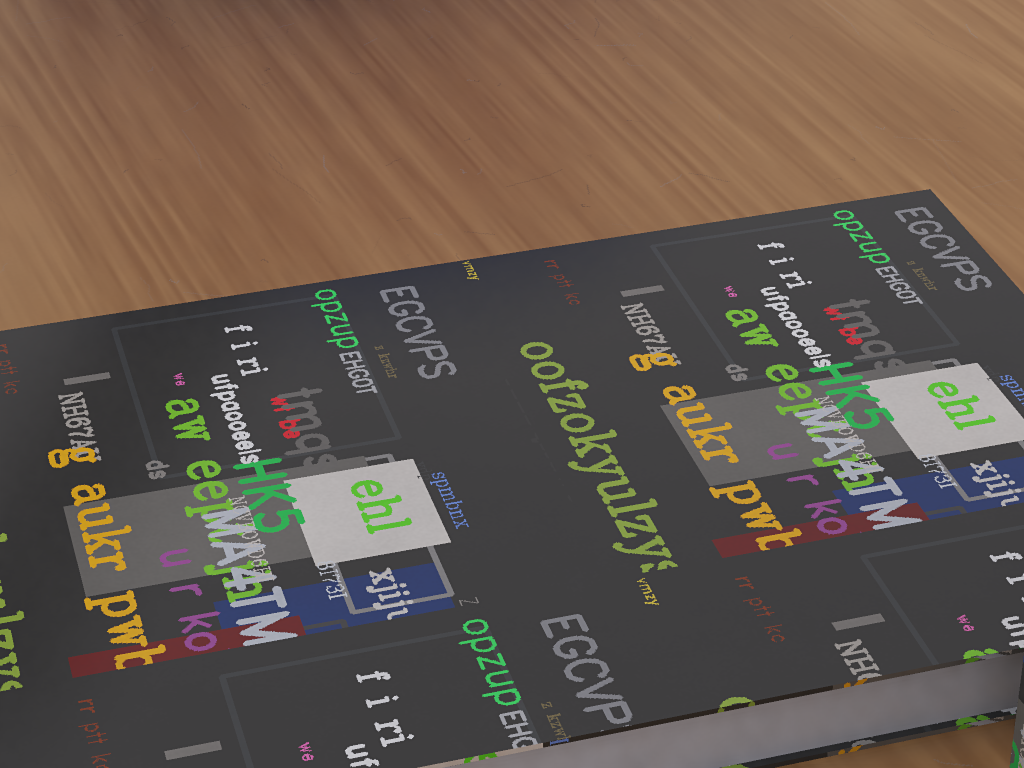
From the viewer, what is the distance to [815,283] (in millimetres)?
515

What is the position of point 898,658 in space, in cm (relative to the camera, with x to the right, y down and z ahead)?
(6.2, 4.4, 41.6)

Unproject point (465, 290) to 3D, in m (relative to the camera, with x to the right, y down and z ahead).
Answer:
(-0.009, -0.019, 0.514)

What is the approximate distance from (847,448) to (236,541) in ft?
0.36

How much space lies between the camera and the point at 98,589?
43.3cm

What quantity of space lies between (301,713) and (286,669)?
0.01 metres

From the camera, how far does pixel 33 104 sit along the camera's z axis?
2.023ft

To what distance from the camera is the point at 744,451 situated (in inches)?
18.34

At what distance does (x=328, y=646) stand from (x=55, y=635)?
0.147 ft

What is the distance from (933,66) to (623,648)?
257 mm

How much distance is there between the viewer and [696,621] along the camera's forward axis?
16.72 inches

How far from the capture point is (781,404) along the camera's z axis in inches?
18.84

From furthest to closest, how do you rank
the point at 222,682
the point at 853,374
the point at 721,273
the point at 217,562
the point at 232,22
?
1. the point at 232,22
2. the point at 721,273
3. the point at 853,374
4. the point at 217,562
5. the point at 222,682

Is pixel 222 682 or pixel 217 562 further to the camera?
pixel 217 562

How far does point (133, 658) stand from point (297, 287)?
11.8 centimetres

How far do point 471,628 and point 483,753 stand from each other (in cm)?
3.1

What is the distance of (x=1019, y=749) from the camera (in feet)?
1.35

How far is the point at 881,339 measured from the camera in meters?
0.50

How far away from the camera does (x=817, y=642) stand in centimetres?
42.0

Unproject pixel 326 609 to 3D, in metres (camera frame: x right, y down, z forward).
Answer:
(-0.031, 0.037, 0.428)

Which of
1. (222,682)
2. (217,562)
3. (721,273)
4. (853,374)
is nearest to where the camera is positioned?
(222,682)

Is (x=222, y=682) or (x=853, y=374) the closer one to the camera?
(x=222, y=682)

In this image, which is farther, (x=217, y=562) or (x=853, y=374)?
(x=853, y=374)
